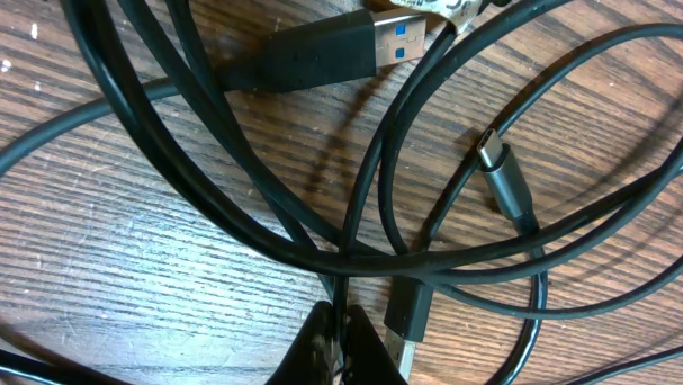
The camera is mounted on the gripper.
Operator: please estimate depth for the point at (236, 42)
Robot: 88 millimeters.
Operator: How do the point at (497, 64) and the point at (149, 358) compare, which is closer to the camera?
Robot: The point at (497, 64).
Operator: Determine the distance from the point at (625, 112) to the point at (187, 313).
Robot: 151 millimeters.
Operator: Which is further off, the point at (625, 112) or the point at (370, 71)?
Robot: The point at (625, 112).
Operator: From where this photo was taken, how far away is the point at (365, 215)?
Robot: 112 millimeters.
